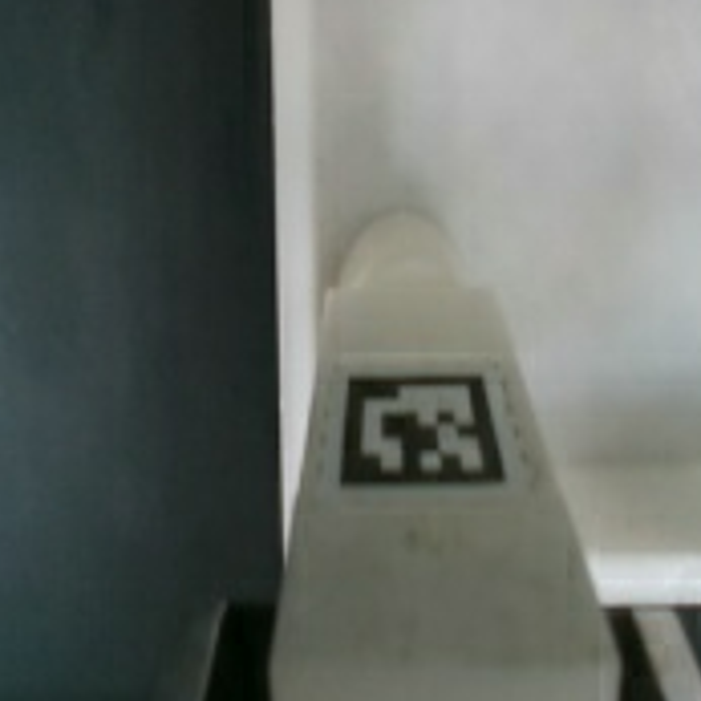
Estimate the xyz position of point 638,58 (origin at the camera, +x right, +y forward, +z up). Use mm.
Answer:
(63, 137, 36)

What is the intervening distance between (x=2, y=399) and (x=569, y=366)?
0.134 m

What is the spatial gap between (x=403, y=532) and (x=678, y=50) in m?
0.106

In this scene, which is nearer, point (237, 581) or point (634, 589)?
point (634, 589)

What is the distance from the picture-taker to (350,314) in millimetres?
105

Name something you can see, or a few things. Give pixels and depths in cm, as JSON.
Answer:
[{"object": "tagged leg", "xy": [419, 435], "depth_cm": 8.1}]

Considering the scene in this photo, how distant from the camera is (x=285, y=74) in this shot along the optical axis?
111 millimetres

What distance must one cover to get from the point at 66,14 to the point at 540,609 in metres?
0.122

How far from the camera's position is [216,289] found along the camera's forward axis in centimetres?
14.9

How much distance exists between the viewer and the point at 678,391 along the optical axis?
0.151m

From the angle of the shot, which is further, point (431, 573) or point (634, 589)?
point (634, 589)

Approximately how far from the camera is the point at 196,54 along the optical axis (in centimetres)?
13.9

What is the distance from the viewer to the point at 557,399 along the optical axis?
152 mm

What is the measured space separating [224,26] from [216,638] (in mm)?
82

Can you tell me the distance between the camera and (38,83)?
0.140 m

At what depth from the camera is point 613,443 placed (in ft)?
0.505

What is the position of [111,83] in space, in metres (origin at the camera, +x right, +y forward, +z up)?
(-0.052, 0.140, 0.033)

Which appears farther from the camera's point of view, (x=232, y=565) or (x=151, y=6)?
(x=232, y=565)
